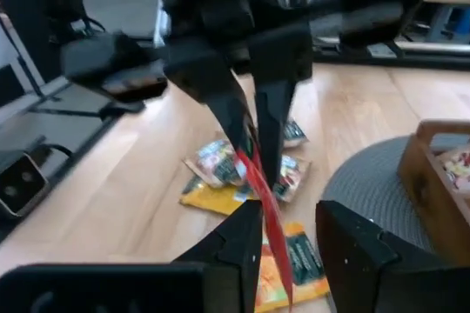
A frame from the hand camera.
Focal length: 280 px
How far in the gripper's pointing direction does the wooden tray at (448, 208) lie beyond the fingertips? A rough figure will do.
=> 9 cm
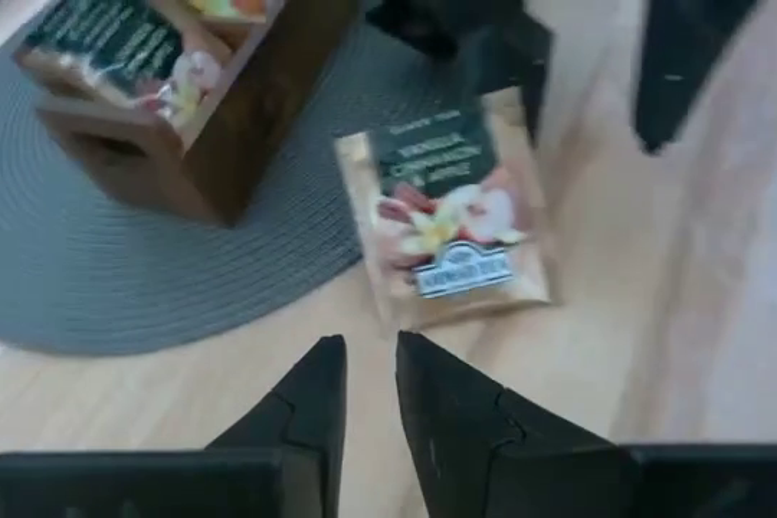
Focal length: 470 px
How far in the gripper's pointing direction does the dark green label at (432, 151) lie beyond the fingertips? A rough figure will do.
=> 7 cm
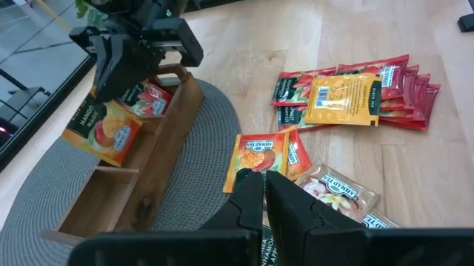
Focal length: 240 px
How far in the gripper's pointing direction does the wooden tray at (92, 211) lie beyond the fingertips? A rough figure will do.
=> 13 cm
